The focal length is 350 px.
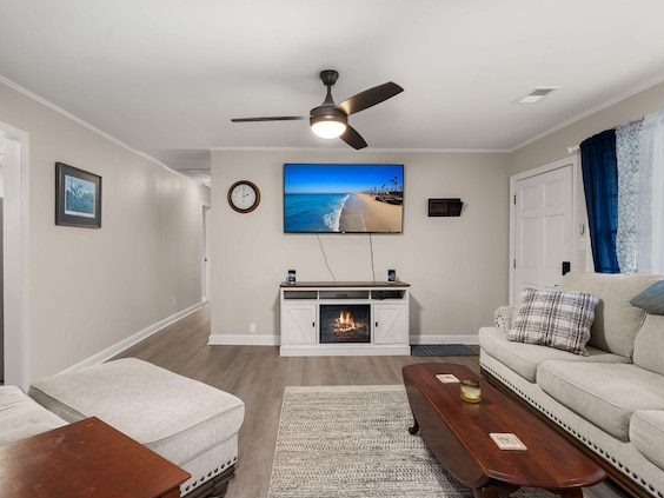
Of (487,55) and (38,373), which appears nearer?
(487,55)

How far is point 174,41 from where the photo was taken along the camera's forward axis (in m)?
2.08

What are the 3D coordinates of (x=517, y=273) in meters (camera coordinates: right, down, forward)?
(2.32, 0.31, 4.46)

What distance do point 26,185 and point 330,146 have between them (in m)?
3.01

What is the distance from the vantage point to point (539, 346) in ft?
8.66

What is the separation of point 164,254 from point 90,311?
180 centimetres

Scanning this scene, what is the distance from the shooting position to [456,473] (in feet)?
5.11

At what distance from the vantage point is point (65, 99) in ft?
9.47

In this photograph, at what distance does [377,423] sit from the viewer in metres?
2.44

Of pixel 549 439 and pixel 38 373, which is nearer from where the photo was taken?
pixel 549 439

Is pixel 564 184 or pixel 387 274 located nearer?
pixel 564 184

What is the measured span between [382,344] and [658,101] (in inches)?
126

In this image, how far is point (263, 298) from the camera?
4.42 m

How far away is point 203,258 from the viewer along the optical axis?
725 centimetres

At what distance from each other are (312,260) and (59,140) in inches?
113

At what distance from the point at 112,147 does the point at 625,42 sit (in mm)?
4658

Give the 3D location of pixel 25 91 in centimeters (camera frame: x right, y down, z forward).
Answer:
(-246, -127, 270)

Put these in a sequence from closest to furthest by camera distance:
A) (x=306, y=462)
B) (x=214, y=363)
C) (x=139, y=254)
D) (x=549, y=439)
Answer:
1. (x=549, y=439)
2. (x=306, y=462)
3. (x=214, y=363)
4. (x=139, y=254)

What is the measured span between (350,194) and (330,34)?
2.41 metres

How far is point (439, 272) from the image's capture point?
459cm

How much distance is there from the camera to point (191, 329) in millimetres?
5092

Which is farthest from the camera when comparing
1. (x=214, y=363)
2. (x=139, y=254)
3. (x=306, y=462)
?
(x=139, y=254)

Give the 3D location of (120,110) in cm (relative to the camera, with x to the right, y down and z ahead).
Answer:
(-195, -128, 314)
